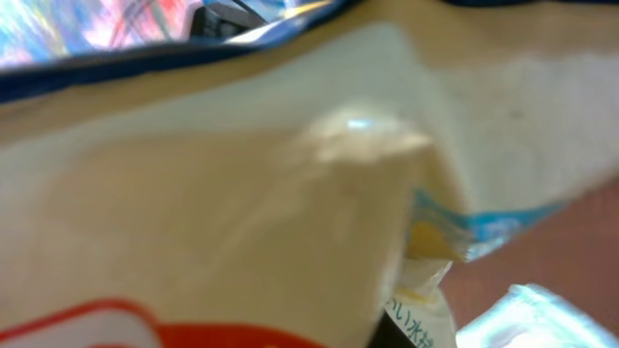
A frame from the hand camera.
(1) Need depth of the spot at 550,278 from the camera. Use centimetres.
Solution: Close to 29 cm.
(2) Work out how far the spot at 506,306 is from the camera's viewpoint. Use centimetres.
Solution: The camera is 29 cm from the spot at 506,306.
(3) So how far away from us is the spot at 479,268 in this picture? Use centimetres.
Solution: Maybe 33 cm.
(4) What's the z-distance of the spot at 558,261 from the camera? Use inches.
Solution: Roughly 12 in from the viewpoint.
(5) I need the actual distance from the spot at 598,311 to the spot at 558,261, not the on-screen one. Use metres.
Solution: Approximately 0.05 m.
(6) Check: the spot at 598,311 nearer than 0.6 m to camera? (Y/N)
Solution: Y
